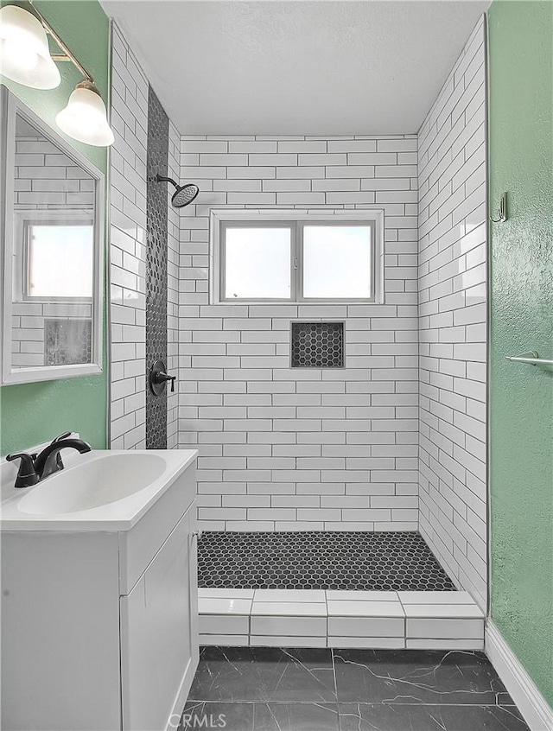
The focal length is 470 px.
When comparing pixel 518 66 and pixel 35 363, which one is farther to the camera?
pixel 518 66

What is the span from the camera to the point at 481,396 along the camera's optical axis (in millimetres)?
2041

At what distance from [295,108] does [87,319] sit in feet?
6.24

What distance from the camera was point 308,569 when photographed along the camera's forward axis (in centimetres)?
260

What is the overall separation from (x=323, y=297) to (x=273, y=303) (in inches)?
14.3

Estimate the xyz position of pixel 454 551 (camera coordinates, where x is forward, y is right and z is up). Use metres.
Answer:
(2.41, 0.91, -0.95)

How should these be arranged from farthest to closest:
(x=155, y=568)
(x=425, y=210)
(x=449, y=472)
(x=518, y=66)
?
(x=425, y=210) → (x=449, y=472) → (x=518, y=66) → (x=155, y=568)

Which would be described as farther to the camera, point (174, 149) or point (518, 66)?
point (174, 149)

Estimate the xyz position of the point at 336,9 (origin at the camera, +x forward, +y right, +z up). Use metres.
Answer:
(2.02, 0.26, 1.51)

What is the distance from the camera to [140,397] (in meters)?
2.44

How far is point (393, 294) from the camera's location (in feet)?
10.4

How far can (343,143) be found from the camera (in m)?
3.15

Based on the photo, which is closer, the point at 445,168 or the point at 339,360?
the point at 445,168

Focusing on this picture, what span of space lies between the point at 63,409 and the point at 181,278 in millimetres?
1687

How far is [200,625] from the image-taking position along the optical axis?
2055mm

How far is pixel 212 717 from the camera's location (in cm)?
166

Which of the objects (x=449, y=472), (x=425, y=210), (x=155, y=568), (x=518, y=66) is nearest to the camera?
(x=155, y=568)

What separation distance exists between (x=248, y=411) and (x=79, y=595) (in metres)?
2.12

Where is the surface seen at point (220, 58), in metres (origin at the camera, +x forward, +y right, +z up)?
(2.34, -0.28, 1.52)

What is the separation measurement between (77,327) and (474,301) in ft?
5.47

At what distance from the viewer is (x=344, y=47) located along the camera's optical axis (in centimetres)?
225

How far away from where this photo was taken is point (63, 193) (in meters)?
1.58

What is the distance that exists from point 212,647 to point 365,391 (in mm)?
1775
